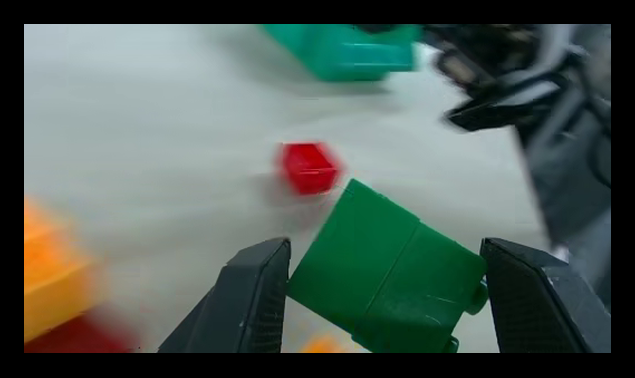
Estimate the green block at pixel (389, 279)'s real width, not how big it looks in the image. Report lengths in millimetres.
37
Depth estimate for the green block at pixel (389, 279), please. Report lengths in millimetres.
100
